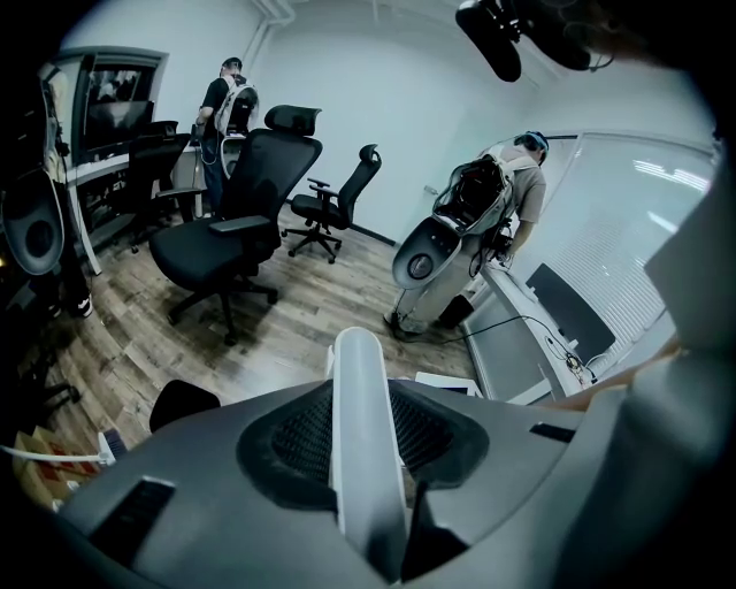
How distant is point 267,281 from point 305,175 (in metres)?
1.88

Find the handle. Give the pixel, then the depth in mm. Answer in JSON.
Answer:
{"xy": [361, 425], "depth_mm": 74}

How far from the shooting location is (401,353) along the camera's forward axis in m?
1.23

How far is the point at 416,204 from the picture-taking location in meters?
2.23

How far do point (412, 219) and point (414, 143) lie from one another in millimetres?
1036

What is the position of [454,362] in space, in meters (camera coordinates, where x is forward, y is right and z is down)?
(1.376, 0.785, 0.589)

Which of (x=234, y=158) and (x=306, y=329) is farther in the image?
(x=234, y=158)

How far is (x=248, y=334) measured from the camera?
33.99 inches

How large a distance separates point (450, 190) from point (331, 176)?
191.7 cm

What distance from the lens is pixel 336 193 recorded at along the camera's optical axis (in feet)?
4.10

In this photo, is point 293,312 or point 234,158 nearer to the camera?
point 293,312

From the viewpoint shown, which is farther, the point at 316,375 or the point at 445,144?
the point at 445,144

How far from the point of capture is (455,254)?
2.835 feet

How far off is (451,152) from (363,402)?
2.77 metres

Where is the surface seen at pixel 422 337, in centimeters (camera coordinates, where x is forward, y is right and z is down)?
(144.9, 49.7, 36.2)

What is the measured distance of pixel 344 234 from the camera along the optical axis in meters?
2.36

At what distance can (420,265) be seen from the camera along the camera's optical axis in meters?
1.00

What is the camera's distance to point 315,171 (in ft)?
6.89
